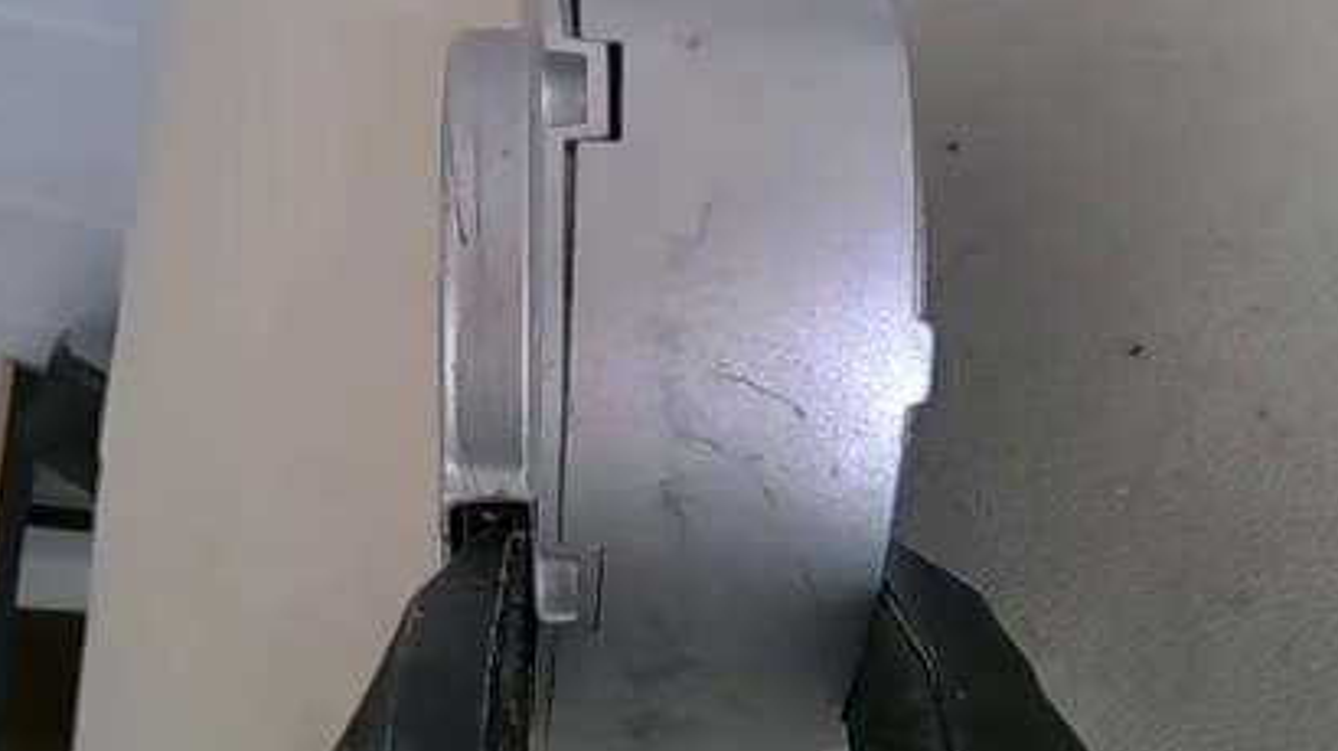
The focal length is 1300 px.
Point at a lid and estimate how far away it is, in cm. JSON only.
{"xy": [487, 259], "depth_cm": 9.2}
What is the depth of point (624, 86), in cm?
8.4
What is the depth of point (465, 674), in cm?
7.5
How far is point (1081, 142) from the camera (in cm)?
13.1
